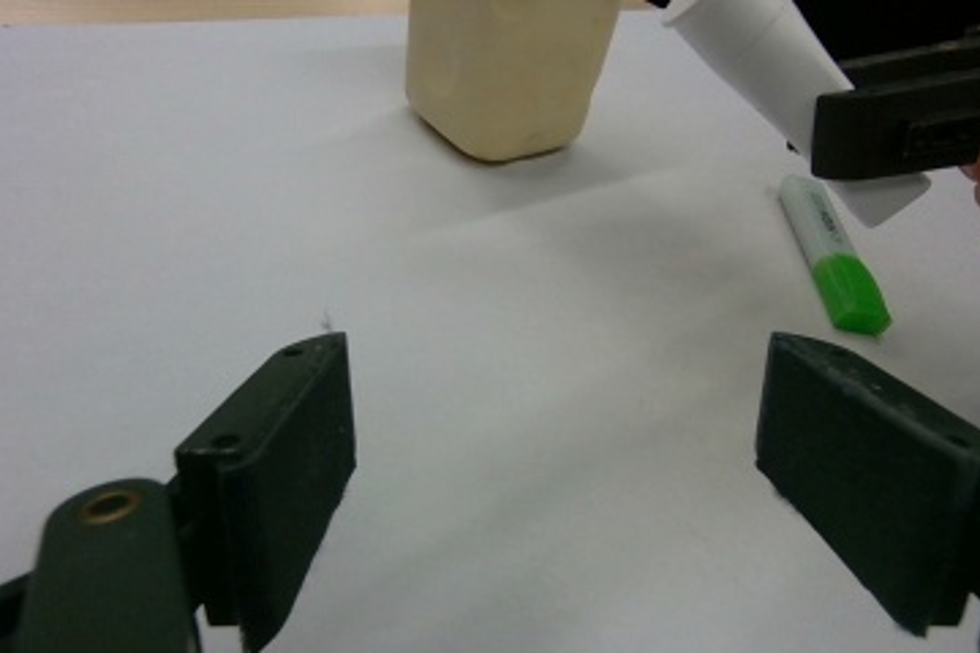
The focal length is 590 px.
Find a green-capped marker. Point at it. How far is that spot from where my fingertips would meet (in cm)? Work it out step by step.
Where the fingertips would meet: at (558, 365), depth ≈ 11.4 cm
Green-capped marker: at (847, 287), depth ≈ 27.5 cm
Ahead = object depth − fingertip depth = 27.5 − 11.4 = 16.1 cm
Right of the fingertips ≈ 14.9 cm
Down from the fingertips ≈ -2.6 cm
Straight-line distance = √(ahead² + right² + down²) = √(16.1² + 14.9² + (-2.6)²) = 22.1 cm
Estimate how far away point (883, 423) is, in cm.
7.4
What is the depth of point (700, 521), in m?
0.188
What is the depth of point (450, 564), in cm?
16.3
